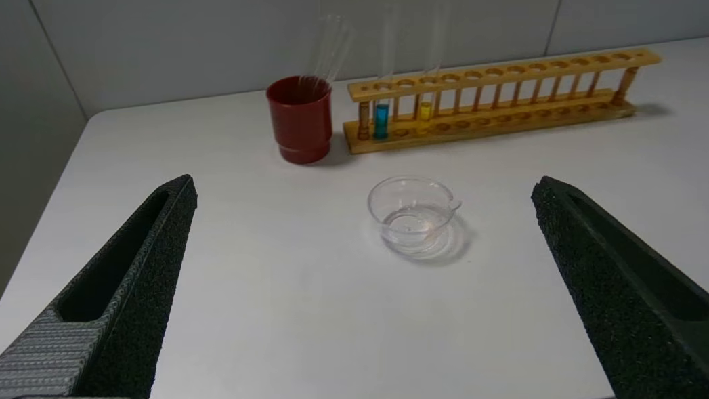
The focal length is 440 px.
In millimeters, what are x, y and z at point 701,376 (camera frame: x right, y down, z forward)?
(52, 26, 68)

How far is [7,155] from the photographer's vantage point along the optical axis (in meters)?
0.733

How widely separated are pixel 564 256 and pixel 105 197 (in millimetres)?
542

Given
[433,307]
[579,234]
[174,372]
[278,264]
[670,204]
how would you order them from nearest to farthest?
[579,234] < [174,372] < [433,307] < [278,264] < [670,204]

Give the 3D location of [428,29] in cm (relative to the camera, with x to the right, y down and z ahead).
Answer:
(12.1, -27.7, 72.0)

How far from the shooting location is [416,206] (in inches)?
19.30

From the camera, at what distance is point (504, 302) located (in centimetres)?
39.6

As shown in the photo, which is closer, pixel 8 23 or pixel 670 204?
pixel 670 204

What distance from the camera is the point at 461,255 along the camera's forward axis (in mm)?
438

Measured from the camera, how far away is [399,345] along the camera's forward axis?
14.44 inches

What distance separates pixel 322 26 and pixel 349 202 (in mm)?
334

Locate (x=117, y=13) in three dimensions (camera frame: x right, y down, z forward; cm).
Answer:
(-34.8, -27.2, 61.9)

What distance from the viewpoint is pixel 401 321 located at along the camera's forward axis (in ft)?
1.259

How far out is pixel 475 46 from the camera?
0.754 meters

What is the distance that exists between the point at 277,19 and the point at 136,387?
668 mm

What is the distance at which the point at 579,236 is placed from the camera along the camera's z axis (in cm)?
10.2

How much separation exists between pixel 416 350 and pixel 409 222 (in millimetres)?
149

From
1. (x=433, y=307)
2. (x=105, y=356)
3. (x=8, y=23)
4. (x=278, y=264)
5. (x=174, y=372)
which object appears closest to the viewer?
(x=105, y=356)

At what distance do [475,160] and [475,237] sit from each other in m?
0.131

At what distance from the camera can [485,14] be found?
2.363 ft

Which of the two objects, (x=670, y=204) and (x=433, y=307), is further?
(x=670, y=204)

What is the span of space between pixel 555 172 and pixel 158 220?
51.7 centimetres

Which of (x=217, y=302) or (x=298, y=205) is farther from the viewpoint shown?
(x=298, y=205)
